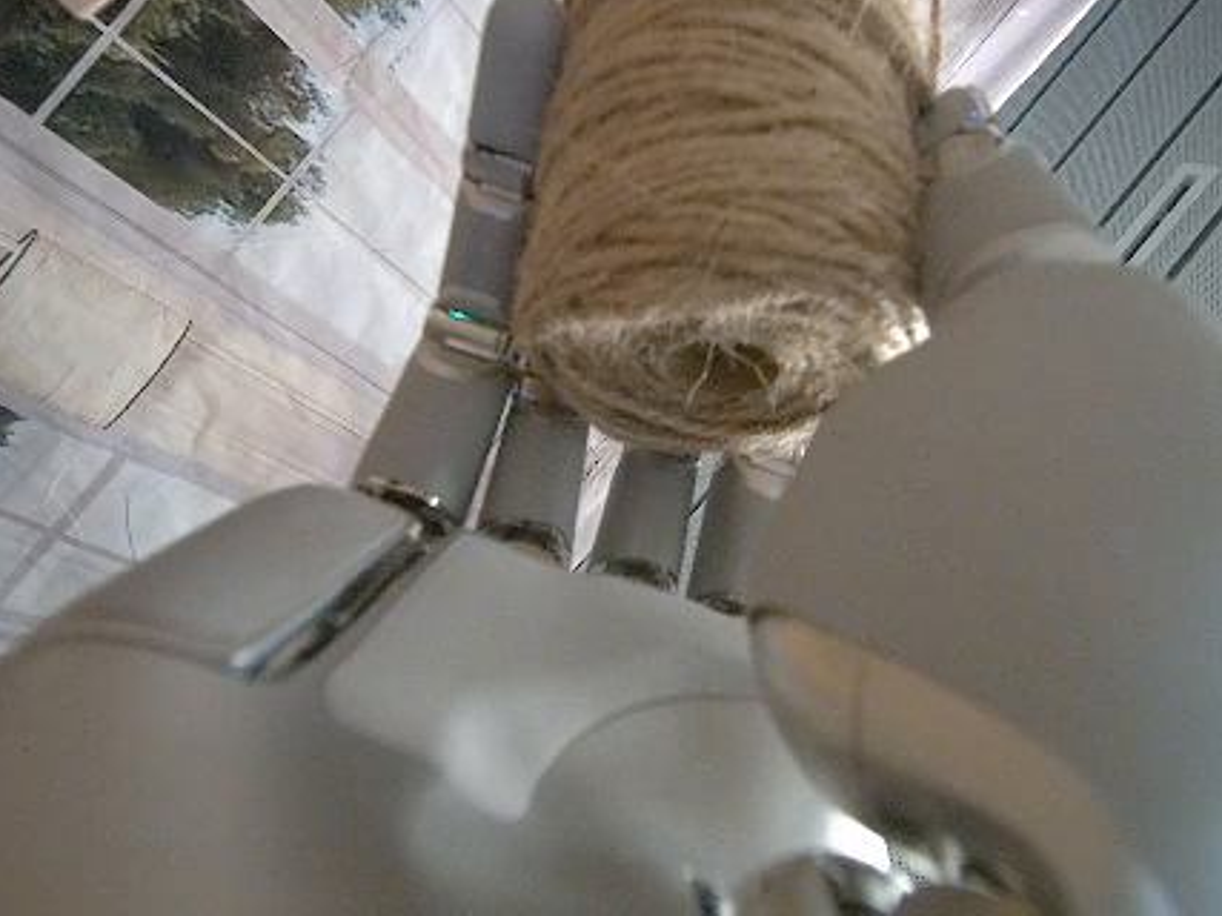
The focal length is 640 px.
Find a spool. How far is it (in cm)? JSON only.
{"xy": [736, 147], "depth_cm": 8.5}
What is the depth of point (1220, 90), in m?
1.499
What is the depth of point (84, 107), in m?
0.448
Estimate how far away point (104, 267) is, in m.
0.492
